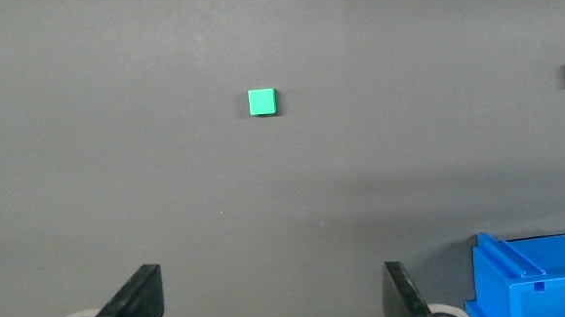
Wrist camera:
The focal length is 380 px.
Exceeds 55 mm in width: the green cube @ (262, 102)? no
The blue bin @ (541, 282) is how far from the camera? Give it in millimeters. 445 mm
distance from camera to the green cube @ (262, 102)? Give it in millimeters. 538 mm
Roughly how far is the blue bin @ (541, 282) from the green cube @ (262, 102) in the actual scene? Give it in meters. 0.416 m
